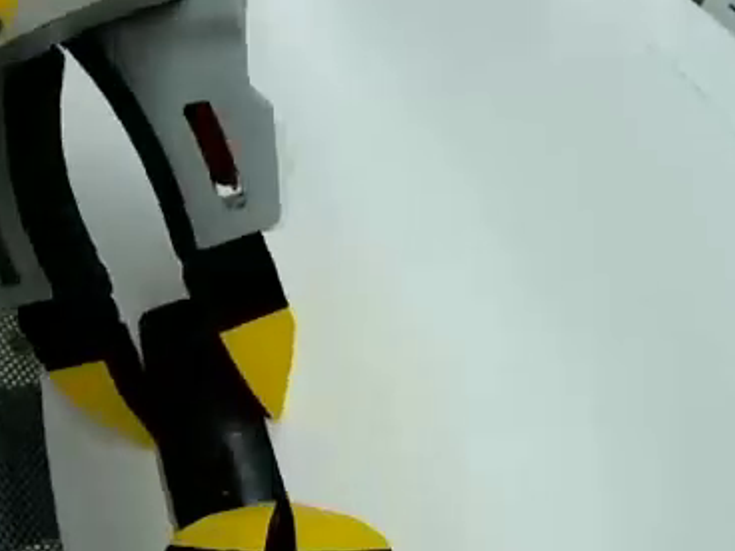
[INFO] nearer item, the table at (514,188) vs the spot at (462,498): spot at (462,498)
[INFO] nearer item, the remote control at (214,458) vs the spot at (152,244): remote control at (214,458)
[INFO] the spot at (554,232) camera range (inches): 7.7
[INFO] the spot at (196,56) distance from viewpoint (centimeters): 7.7
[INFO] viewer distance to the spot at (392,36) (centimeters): 27.9
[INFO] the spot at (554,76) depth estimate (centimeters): 27.0
